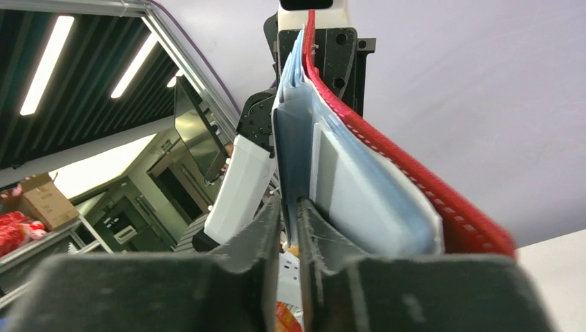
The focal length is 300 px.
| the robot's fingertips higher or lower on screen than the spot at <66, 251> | higher |
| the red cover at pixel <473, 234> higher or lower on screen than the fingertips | lower |
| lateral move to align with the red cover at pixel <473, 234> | right 0.05 m |
